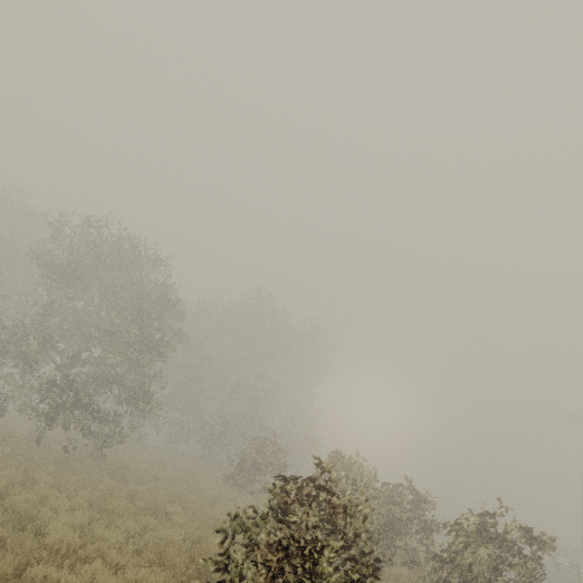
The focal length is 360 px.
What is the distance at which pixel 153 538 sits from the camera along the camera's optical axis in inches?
346

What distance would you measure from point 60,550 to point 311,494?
5037 millimetres

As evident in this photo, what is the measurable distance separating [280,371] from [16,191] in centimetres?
3300

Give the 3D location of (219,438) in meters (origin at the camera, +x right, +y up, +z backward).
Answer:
(-6.13, -12.48, -29.51)

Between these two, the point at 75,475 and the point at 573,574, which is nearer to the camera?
the point at 75,475

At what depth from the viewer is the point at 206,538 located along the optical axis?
9.35 meters

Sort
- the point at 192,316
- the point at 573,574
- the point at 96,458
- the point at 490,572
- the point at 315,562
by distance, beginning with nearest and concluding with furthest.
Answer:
the point at 315,562, the point at 490,572, the point at 96,458, the point at 573,574, the point at 192,316

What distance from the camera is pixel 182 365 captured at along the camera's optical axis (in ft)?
103

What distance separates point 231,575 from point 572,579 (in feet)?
92.6

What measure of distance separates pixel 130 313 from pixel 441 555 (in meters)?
16.3

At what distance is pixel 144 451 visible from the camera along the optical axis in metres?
27.3

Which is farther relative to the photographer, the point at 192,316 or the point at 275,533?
the point at 192,316

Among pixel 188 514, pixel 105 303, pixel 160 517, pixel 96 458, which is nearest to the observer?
pixel 160 517

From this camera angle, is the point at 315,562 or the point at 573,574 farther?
the point at 573,574

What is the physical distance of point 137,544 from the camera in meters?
8.17

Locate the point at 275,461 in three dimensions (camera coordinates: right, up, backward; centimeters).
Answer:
(-104, -1054, -2157)

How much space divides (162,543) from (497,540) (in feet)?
27.3

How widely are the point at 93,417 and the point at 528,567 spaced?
15921mm

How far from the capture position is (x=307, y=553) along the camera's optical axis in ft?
14.1

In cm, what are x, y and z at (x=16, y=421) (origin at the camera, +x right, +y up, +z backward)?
(-1925, -917, -2406)

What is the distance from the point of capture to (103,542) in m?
6.88

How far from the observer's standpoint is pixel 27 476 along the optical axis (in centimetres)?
1082

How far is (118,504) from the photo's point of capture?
9.87 meters
